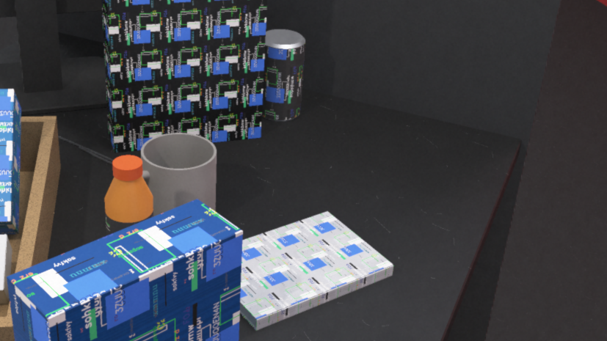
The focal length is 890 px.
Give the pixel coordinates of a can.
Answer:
(282, 75)

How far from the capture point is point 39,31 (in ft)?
4.182

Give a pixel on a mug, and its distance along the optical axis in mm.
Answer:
(179, 181), 1012 mm

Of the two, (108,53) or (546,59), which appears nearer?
(108,53)

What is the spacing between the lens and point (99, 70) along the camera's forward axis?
1400 millimetres

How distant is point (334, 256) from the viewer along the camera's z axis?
1.008m

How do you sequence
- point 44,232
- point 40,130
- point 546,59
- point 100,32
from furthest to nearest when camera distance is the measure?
point 100,32 > point 546,59 > point 40,130 > point 44,232

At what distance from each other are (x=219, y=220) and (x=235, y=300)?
6.8 centimetres

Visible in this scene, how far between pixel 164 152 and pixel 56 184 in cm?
14.6

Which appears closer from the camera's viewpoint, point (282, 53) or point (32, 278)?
point (32, 278)

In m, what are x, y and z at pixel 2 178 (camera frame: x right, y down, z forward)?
(-0.331, 0.009, 0.981)

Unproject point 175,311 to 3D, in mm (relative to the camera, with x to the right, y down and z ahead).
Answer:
(-93, 103, 650)

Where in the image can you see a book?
(304, 268)

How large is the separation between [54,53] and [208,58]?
0.881 ft

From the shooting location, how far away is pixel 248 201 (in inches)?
44.16

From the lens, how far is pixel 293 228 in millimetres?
1051

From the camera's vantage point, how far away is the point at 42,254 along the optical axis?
94.7cm

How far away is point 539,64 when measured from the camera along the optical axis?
125.2 cm

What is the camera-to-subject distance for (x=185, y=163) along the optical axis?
1.098 metres

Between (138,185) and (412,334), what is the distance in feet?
1.055
